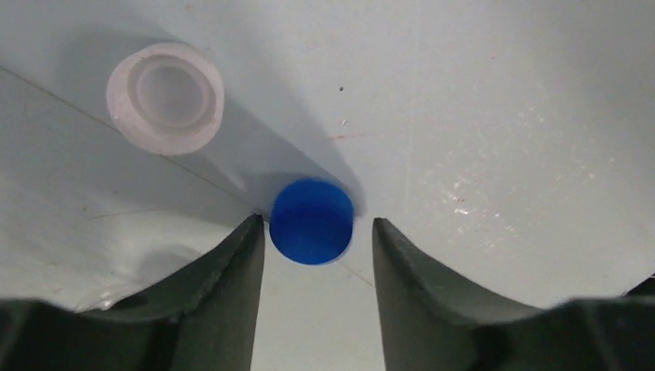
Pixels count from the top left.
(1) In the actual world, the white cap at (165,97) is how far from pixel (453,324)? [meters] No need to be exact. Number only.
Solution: 0.10
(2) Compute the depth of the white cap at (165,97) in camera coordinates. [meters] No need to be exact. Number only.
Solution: 0.12
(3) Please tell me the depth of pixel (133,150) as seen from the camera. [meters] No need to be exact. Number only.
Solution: 0.13
